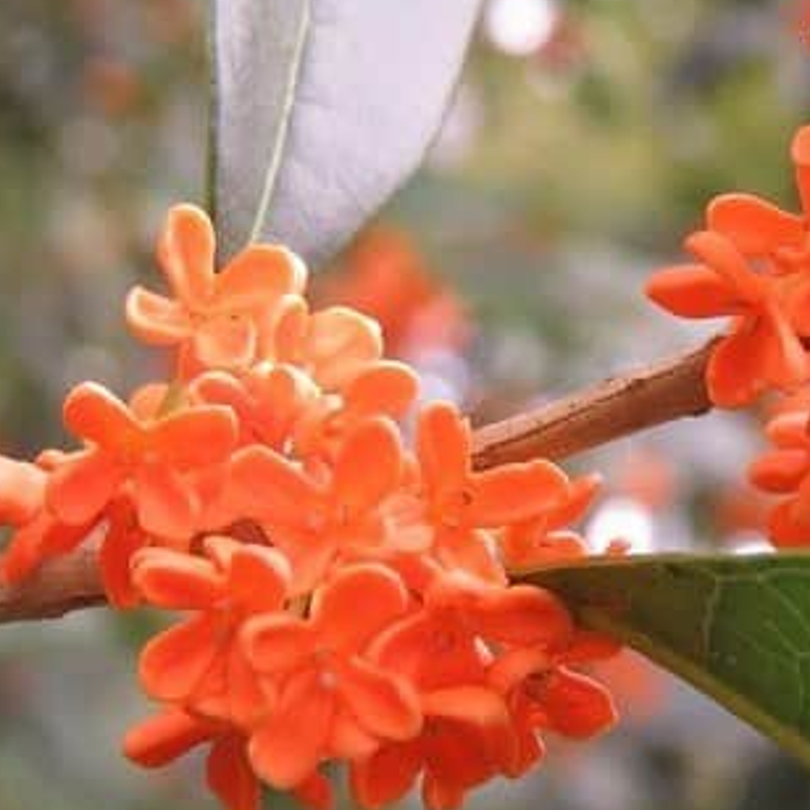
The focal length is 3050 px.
the depth at the dense flower bunch at (306, 548)? Answer in a sentence. The camera is 14.2 centimetres from the dense flower bunch at (306, 548).
camera to the surface at (374, 690) distance pls
Answer in a sentence. It's roughly 13.8 centimetres from the lens.
What distance is the brown branch at (600, 411) from the camera at? Tell me briefly. 14.7 centimetres or so.
What distance is the flower petal at (293, 735) from the camera at? Tell me briefly. About 13.9 centimetres.
What depth would a depth sensor at the camera report for the surface at (272, 93)? Tell me briefly. Looks like 17.0 centimetres.
Give me the depth of the surface at (88, 585). Answer in a sentence. That's 14.6 centimetres.
Can you tell how far the surface at (324, 343) is from the camera? Tell me briefly. About 15.1 centimetres from the camera.
